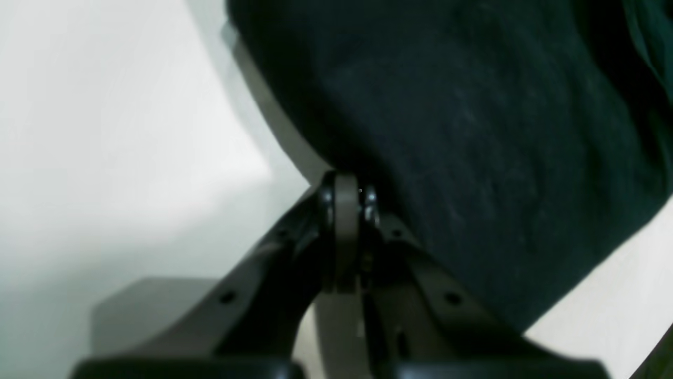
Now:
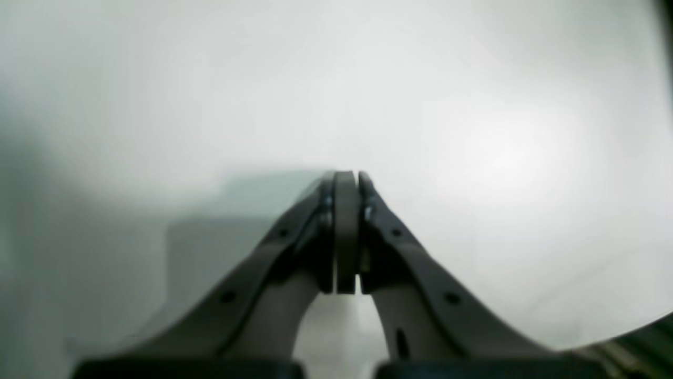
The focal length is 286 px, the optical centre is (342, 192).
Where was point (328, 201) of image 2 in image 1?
on the gripper
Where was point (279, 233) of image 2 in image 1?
on the gripper
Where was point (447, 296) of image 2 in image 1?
on the gripper
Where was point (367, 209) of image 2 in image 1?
on the gripper
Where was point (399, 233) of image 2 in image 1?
on the gripper
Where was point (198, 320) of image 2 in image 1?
on the gripper
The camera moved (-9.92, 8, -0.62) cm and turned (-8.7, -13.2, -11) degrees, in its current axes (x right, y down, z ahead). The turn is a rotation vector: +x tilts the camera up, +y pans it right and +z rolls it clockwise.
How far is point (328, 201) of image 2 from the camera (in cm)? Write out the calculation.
In image 1: it moves with the camera, so can't triangulate
Depth by eye ≈ 10.1 cm
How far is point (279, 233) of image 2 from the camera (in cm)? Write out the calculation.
In image 1: it moves with the camera, so can't triangulate
Depth by eye ≈ 8.7 cm
